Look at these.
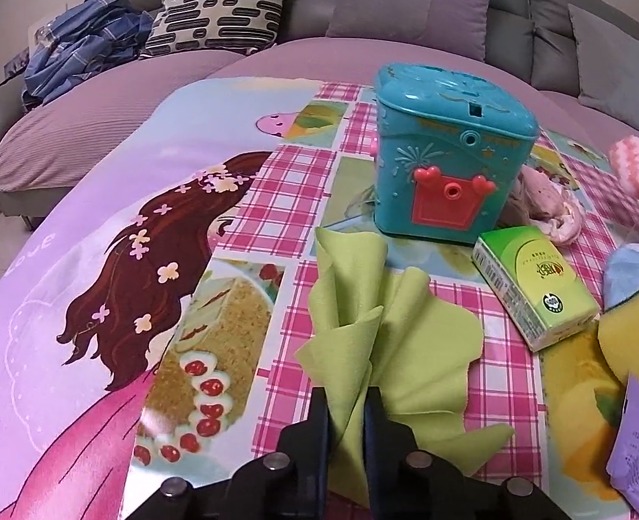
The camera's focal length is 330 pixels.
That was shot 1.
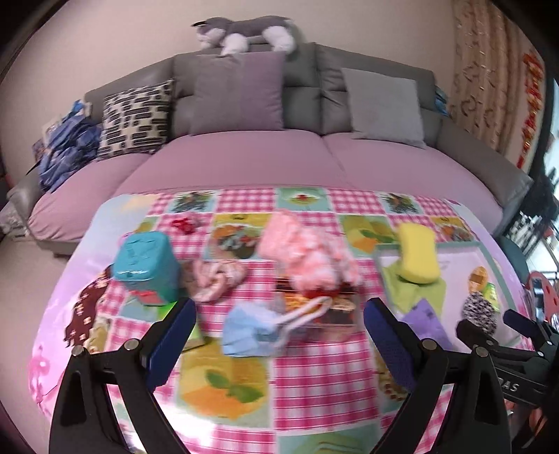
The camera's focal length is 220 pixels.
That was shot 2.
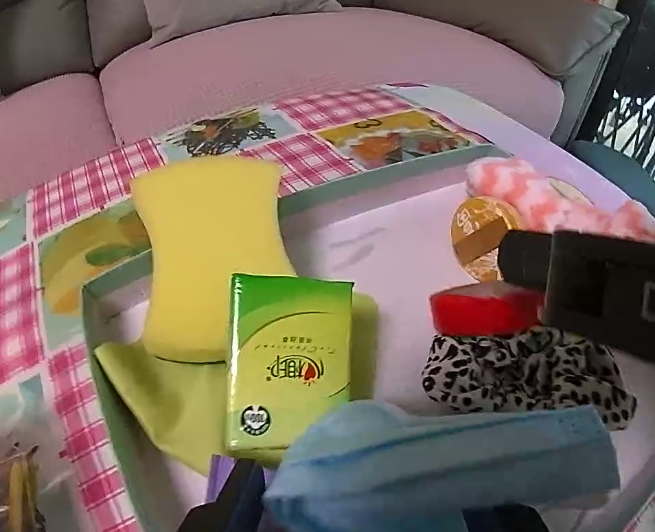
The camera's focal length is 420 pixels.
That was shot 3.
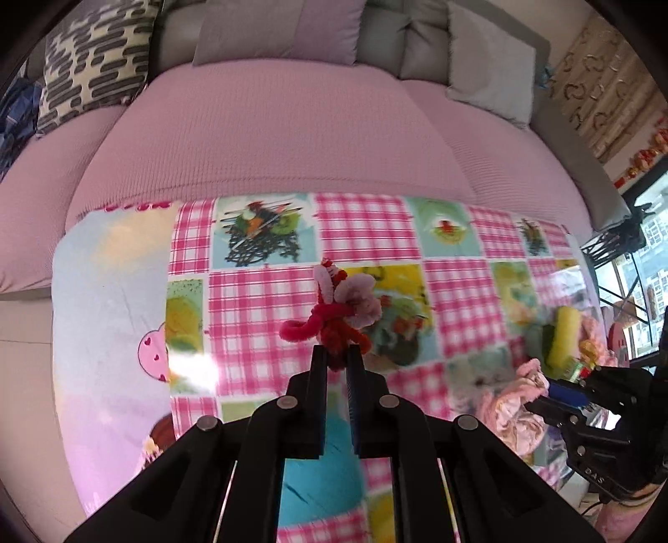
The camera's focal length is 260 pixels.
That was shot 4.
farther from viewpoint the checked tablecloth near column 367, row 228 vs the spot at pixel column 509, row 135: the spot at pixel column 509, row 135
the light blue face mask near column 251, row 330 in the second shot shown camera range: 19.2 centimeters
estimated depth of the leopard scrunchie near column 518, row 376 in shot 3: 15.2 centimeters
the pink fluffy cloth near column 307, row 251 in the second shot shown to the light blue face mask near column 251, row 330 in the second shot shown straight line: 9.2 centimeters
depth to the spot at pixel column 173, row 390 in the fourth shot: 19.5 centimeters
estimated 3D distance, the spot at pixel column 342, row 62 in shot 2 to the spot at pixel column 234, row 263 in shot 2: 115.3 centimeters
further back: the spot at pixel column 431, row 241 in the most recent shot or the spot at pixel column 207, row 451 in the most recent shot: the spot at pixel column 431, row 241 in the most recent shot
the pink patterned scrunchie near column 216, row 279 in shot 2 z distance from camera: 28.5 centimeters
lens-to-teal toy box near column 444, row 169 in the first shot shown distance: 14.5 centimeters
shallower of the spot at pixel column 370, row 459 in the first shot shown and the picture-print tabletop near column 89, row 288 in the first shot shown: the spot at pixel column 370, row 459 in the first shot shown
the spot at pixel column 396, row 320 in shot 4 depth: 27.1 centimeters
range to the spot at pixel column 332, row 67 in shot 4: 45.3 centimeters
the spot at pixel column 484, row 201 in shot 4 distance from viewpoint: 43.4 centimeters
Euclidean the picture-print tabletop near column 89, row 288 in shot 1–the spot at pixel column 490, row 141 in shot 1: 21.6 centimeters
